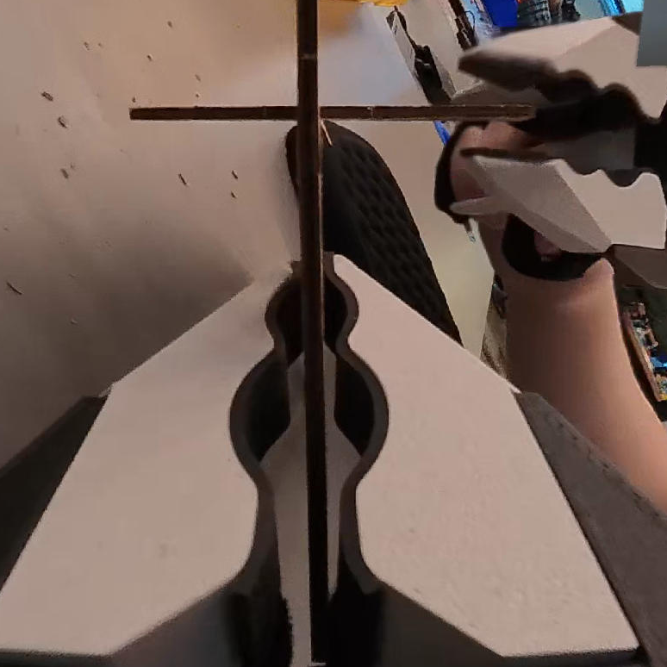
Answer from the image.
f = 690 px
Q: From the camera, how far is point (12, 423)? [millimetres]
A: About 144 mm.
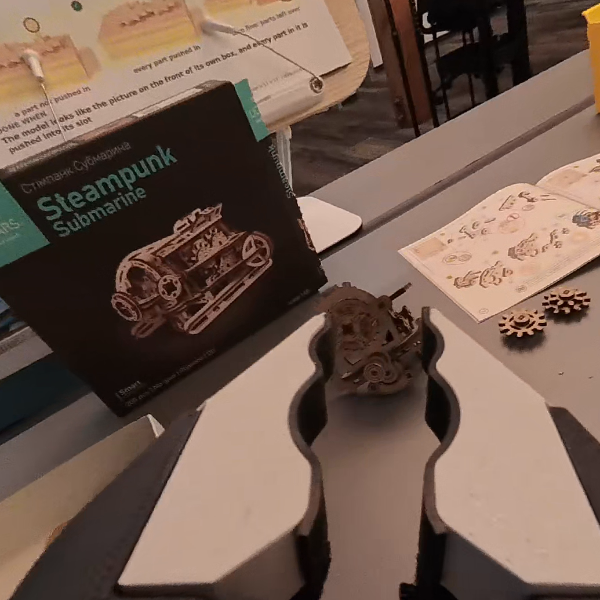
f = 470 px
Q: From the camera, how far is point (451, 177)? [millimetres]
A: About 522 mm.
